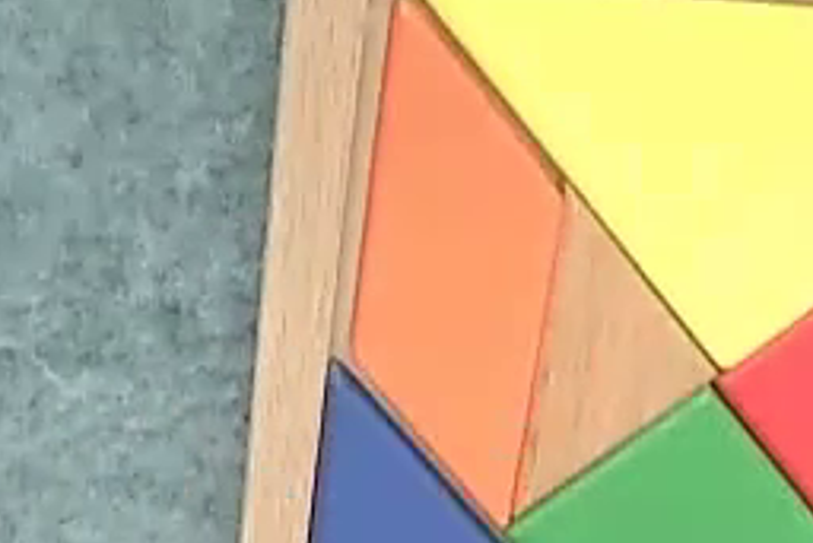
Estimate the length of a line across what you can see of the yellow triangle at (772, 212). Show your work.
Real size ≈ 4.4 cm
Opposite edges: (762, 344), (790, 5)
Size in pixels = √((790 - 762)² + (344 - 5)²) = 340 px
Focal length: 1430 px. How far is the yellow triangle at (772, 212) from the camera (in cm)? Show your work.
Depth = focal length · real size / size in pixels = 1430 · 4.4 / 340 = 18.5 cm
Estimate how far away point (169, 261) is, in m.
0.201
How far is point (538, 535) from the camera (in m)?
0.204
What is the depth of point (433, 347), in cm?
19.6
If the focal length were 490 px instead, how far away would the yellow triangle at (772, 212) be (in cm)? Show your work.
Depth = focal length · real size / size in pixels = 490 · 4.4 / 340 = 6.3 cm
